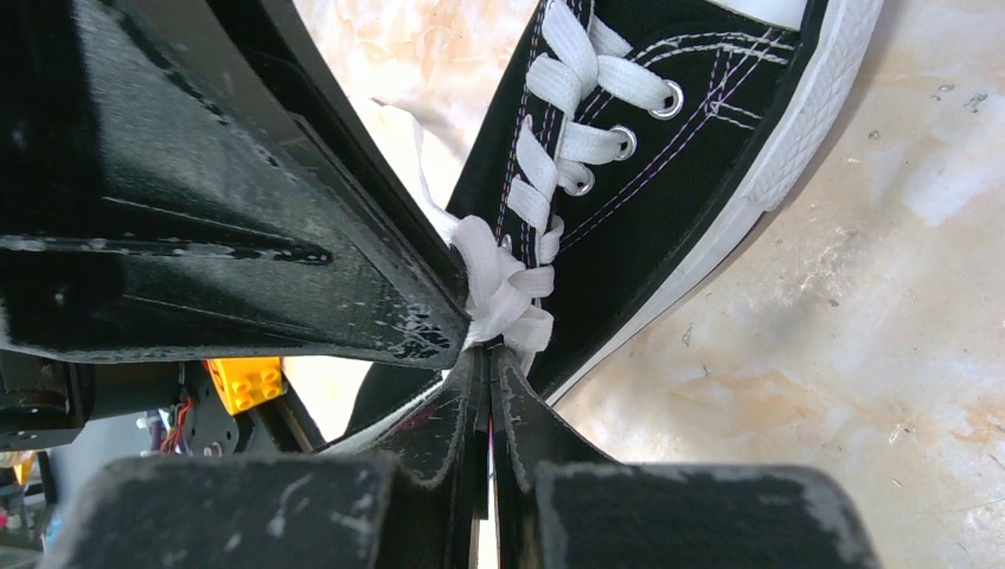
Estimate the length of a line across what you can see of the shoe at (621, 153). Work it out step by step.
Real size ≈ 8.7 cm
Endpoints: (496, 91), (756, 221)
Size in the image = √((756 − 496)² + (221 − 91)²) = 291 px
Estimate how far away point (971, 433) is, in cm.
11.9
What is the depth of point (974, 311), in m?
0.12
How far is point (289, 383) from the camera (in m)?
0.32
